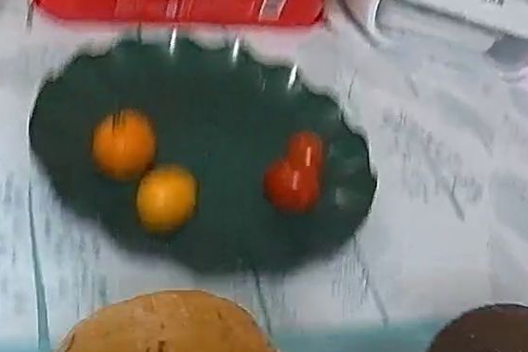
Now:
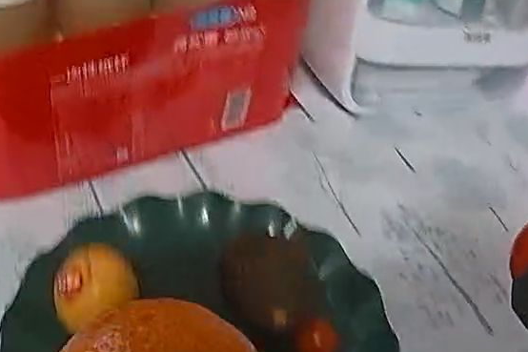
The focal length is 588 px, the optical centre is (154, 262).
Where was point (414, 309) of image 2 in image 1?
[395, 178]
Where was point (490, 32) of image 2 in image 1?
out of view
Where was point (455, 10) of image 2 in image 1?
out of view
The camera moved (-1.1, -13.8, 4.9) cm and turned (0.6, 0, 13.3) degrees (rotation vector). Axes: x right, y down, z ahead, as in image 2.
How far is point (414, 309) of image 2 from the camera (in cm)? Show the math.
Same point in image 1: (395, 178)
Lens distortion: too large to triangulate
Estimated depth ≈ 38.5 cm
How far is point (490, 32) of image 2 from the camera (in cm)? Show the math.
Same point in image 1: out of view, so can't triangulate
Estimated depth ≈ 43.5 cm
